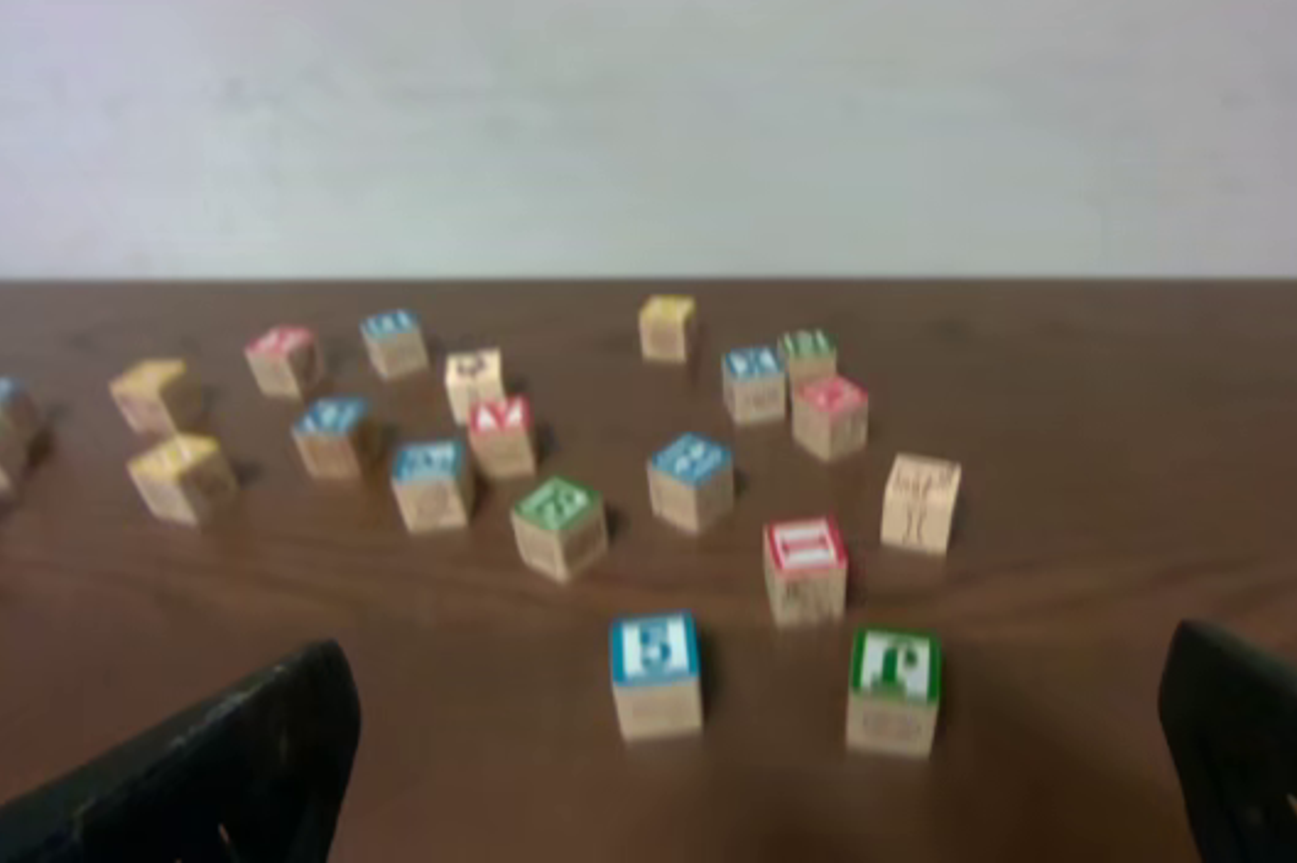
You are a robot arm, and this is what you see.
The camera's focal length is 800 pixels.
Q: If the arm on the image's right takes whichever of the two is further right, which does it take, the blue block near (x=655, y=655) or the cube near (x=893, y=675)?
A: The cube.
Q: Put a dot at the midpoint of the cube near (x=893, y=675) and the blue block near (x=655, y=655): is the cube near (x=893, y=675) to the dot's left or right?
A: Right.
